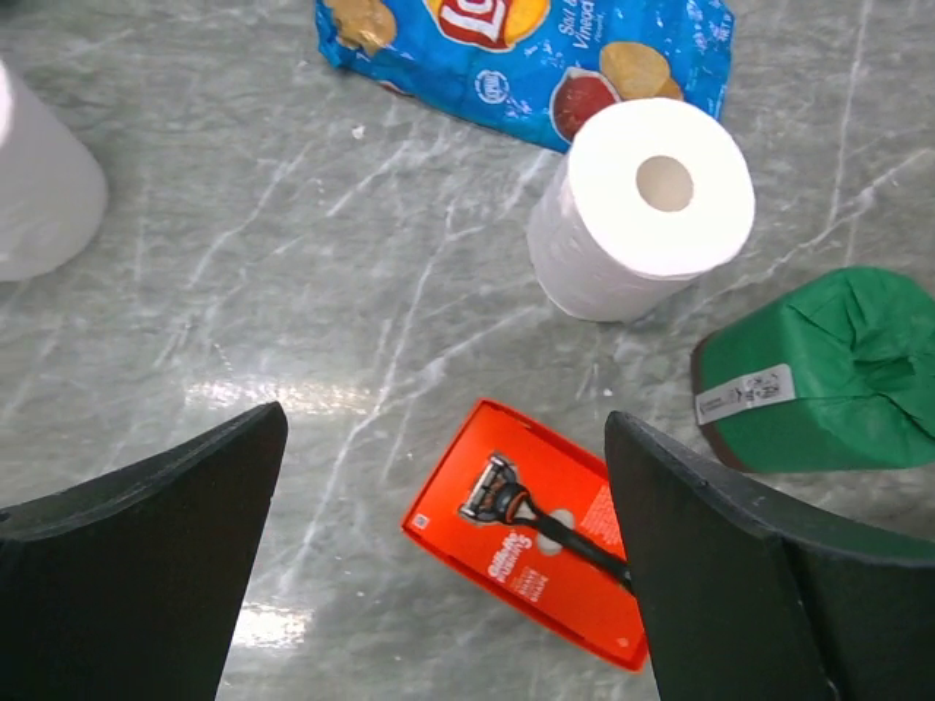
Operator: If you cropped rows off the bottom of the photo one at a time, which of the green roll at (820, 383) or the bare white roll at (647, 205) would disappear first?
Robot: The green roll
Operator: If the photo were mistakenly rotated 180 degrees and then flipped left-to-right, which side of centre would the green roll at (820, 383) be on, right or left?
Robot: Right
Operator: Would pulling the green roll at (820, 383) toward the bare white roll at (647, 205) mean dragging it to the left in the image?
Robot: Yes
